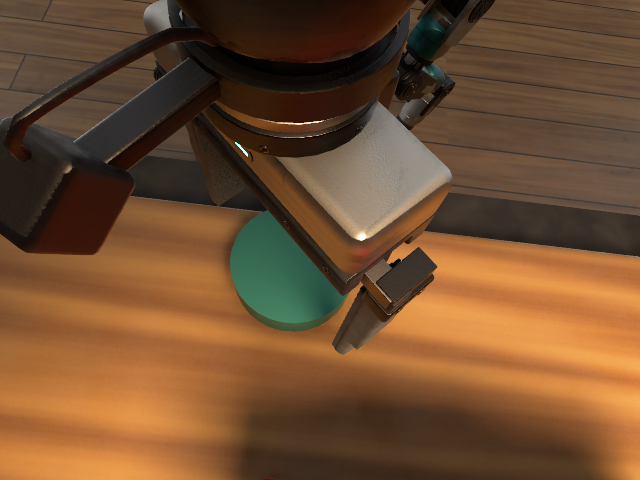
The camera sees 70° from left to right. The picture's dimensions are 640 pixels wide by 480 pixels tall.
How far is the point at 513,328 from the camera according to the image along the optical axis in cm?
38.4

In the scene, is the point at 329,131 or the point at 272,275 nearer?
the point at 329,131

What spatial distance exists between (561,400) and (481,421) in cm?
6.9

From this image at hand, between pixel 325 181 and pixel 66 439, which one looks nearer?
pixel 325 181

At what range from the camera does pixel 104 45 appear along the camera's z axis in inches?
56.62

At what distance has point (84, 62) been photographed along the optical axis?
1.405m

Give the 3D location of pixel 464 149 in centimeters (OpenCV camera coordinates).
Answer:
(43.3, -27.1, 138.1)

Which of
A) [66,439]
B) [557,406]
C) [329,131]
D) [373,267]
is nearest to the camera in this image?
[329,131]

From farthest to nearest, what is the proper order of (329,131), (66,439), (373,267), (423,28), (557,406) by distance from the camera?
(423,28)
(557,406)
(66,439)
(373,267)
(329,131)

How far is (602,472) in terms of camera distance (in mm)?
344

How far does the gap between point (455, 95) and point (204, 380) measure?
135.2 cm

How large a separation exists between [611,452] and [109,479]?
369 millimetres

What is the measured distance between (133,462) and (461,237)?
318mm

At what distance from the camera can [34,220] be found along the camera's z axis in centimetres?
9.7

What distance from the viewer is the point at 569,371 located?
14.70 inches

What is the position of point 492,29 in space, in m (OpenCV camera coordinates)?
(0.598, -0.729, 1.597)

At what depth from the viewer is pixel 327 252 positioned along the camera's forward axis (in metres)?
0.162

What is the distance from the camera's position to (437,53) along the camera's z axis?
911 millimetres

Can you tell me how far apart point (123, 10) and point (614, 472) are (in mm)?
1713

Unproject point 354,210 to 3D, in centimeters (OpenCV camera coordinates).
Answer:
(1.1, -0.9, 14.6)

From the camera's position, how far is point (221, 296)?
377 mm

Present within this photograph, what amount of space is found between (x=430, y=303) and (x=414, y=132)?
1091mm

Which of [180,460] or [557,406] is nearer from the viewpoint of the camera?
[180,460]
